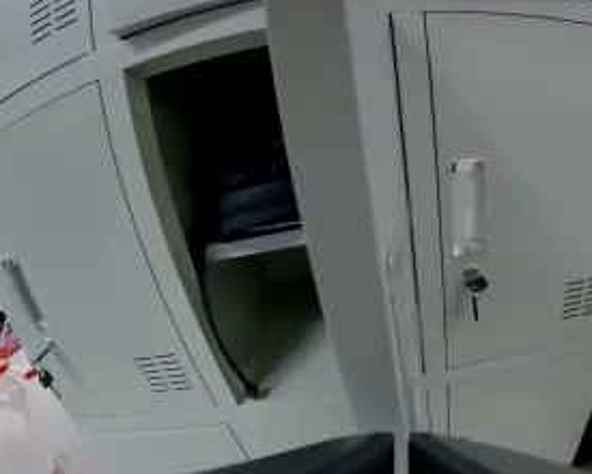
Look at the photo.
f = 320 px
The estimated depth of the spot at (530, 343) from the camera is 35.1 cm.
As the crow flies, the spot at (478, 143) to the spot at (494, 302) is 19.6 cm.
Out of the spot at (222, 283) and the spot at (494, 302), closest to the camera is the spot at (494, 302).
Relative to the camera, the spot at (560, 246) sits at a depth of 30.7 cm.
